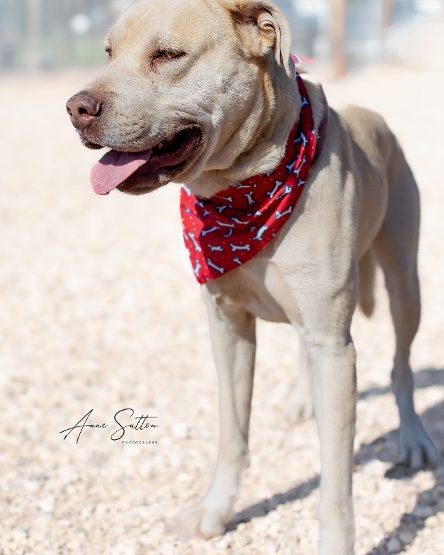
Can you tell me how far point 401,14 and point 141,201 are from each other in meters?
7.56

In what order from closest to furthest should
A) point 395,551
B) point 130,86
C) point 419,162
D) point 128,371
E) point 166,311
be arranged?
point 130,86 → point 395,551 → point 128,371 → point 166,311 → point 419,162

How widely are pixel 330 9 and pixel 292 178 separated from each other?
1360cm

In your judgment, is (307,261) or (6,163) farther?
(6,163)

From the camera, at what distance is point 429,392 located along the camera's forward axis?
4654 millimetres

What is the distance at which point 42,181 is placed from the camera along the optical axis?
9.64 m

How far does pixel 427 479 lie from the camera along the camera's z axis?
147 inches

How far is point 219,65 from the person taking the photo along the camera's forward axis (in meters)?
2.66

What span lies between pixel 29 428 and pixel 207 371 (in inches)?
46.0

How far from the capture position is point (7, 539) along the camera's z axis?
10.8ft

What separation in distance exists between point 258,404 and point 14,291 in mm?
2643

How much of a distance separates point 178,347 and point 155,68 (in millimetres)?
2934

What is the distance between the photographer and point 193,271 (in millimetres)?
3100

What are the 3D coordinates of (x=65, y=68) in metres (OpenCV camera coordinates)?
(-4.04, -5.39, 21.28)

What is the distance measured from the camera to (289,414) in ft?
14.1

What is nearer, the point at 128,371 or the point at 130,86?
the point at 130,86

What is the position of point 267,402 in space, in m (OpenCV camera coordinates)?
(0.25, 0.68, 4.58)

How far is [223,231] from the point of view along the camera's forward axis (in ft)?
9.61

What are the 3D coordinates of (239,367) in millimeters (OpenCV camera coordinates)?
(68, 356, 3306)

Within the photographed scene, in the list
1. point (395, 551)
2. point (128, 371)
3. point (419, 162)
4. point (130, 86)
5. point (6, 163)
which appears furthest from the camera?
point (6, 163)

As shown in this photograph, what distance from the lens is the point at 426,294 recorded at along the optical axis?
6.10 m

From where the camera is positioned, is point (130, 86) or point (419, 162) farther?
point (419, 162)

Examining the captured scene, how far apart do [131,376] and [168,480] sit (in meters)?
1.14
